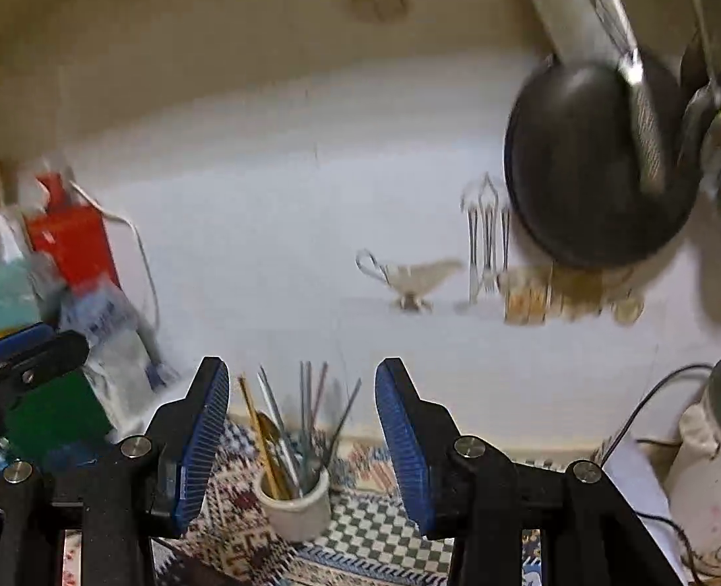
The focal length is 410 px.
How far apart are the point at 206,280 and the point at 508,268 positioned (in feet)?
1.409

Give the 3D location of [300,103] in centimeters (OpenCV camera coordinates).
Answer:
(-6.6, -22.3, 43.9)

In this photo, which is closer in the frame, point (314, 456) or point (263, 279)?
point (314, 456)

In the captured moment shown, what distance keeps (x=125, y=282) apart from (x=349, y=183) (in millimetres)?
458

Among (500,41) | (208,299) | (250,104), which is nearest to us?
(500,41)

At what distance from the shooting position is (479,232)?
0.448 m

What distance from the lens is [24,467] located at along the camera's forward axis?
0.190ft

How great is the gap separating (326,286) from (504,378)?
269 millimetres

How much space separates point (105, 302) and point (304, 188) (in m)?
0.366

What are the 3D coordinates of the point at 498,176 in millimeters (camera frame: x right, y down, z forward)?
(154, -124, 416)

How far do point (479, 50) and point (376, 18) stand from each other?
118 mm

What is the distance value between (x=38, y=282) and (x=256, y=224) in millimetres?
361

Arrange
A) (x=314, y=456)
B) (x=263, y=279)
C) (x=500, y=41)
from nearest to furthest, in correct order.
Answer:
(x=500, y=41) < (x=314, y=456) < (x=263, y=279)

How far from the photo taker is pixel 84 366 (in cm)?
47.3

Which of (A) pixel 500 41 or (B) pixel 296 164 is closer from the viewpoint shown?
(A) pixel 500 41

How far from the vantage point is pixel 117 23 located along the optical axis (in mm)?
439

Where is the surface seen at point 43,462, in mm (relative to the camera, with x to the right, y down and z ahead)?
(-490, 286, 459)

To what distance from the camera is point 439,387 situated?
1.788ft

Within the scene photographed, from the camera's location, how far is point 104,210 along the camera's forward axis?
0.590 m

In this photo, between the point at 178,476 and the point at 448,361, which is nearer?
the point at 178,476

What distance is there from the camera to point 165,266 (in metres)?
0.598

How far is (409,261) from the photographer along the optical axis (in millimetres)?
486

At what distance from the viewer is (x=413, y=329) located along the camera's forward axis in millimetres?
522
